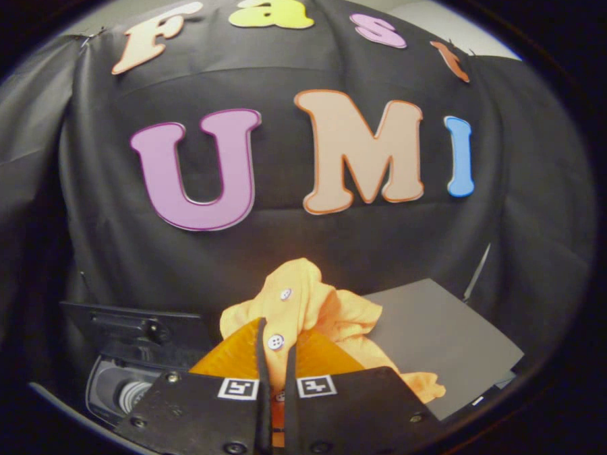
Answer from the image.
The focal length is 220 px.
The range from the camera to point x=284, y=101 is 385 millimetres.
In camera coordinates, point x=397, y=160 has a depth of 480 millimetres.
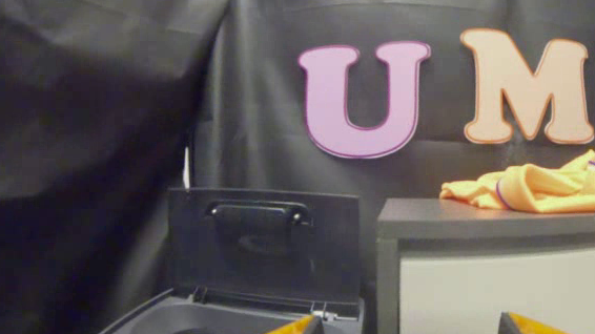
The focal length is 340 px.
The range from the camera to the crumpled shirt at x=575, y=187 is 221 millimetres.
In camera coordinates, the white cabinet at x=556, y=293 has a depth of 179 millimetres.
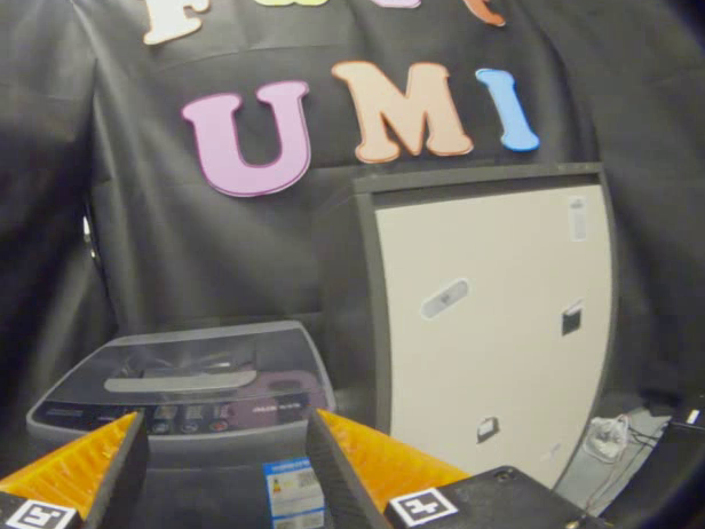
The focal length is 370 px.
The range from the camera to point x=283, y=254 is 408 millimetres.
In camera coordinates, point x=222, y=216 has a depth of 398 millimetres.
